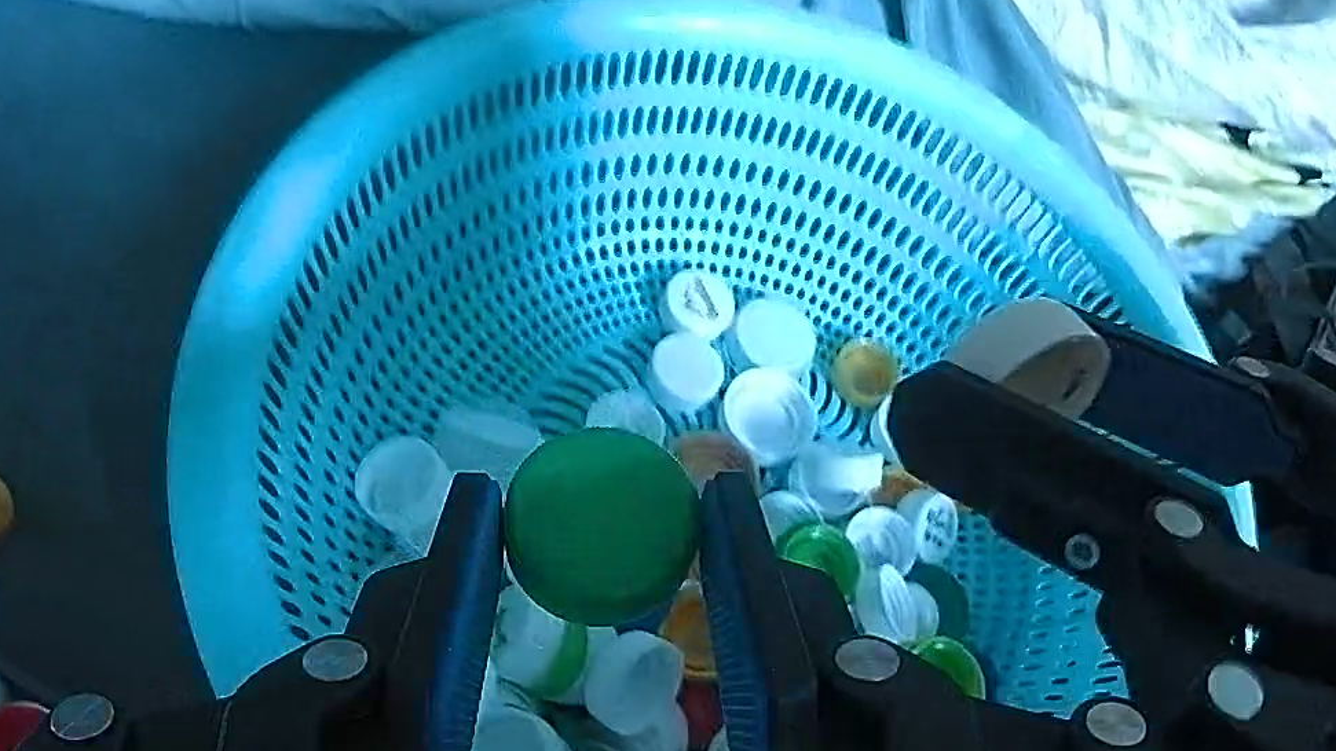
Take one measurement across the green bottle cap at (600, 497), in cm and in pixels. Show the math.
Physical size ≈ 2.9 cm
Edges: (600, 428), (600, 625)
Size in the image = 625 - 428 = 197 px
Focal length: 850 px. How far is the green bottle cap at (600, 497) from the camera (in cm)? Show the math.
Distance = focal length · physical size / size in the image = 850 · 2.9 / 197 = 12.5 cm
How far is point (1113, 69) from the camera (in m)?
0.444
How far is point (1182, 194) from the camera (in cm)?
42.8
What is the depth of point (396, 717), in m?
0.074
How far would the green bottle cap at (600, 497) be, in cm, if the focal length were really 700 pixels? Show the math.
Distance = focal length · physical size / size in the image = 700 · 2.9 / 197 = 10.3 cm
